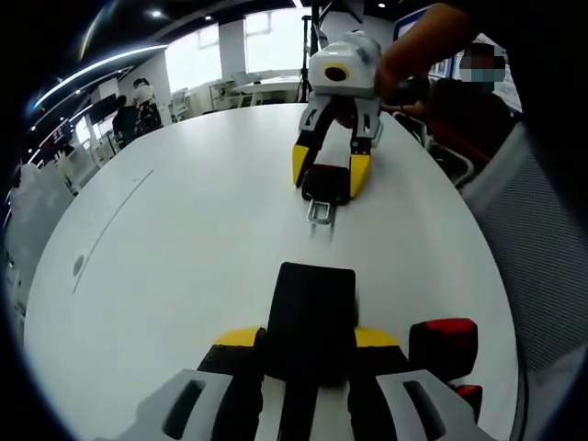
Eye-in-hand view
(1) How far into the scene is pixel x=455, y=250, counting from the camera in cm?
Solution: 16.6 cm
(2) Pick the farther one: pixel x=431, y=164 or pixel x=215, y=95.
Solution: Pixel x=215, y=95
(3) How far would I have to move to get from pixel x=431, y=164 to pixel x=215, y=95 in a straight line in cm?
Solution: 431.5 cm
